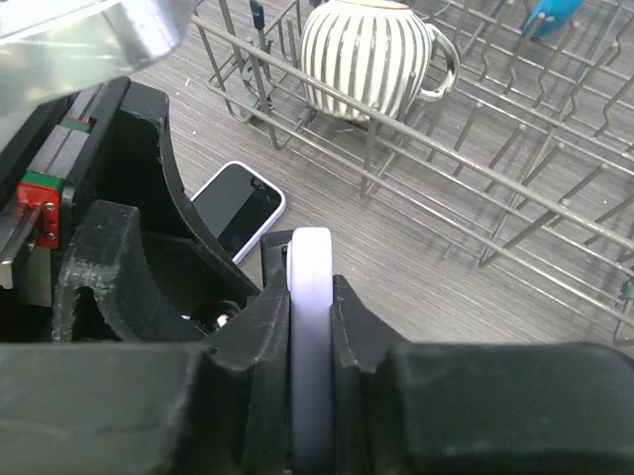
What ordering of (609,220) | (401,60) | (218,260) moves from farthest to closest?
(609,220)
(401,60)
(218,260)

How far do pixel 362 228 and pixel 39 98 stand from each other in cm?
31.1

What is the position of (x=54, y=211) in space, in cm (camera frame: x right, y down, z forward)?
(-6.0, -0.6, 8.7)

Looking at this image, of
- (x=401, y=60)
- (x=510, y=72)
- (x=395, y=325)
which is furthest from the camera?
(x=510, y=72)

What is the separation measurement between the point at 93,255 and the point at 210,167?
32.2 cm

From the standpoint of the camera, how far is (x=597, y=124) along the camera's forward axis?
1.250 ft

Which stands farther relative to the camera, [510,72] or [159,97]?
[510,72]

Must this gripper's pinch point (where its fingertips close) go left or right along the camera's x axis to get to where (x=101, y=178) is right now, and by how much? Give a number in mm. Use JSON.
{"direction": "left", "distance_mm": 60}

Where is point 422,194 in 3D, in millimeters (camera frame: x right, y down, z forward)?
(98, -40, 365)

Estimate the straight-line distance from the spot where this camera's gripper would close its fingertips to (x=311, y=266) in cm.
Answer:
4.0

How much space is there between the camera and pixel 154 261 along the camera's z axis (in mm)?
153

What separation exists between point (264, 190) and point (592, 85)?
0.353 meters

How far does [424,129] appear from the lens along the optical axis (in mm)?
391

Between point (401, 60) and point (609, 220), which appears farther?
point (609, 220)

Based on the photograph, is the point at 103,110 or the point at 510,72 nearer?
the point at 103,110

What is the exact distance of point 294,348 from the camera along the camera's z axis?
0.105 metres

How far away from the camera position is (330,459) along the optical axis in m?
0.098

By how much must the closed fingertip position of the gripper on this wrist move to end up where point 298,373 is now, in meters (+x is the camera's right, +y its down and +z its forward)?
(-0.002, 0.018, -0.047)

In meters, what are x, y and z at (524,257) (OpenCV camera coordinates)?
(0.184, 0.019, 0.345)

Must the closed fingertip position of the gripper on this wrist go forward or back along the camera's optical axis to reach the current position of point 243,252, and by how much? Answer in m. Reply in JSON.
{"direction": "forward", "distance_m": 0.196}

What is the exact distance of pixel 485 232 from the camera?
354 mm

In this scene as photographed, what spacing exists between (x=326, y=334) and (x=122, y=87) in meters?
0.095

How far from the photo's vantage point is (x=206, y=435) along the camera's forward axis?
0.137 feet

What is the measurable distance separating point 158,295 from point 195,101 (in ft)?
1.148

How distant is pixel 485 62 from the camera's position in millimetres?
393

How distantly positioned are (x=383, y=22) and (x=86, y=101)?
0.707 feet

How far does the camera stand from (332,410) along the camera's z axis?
100mm
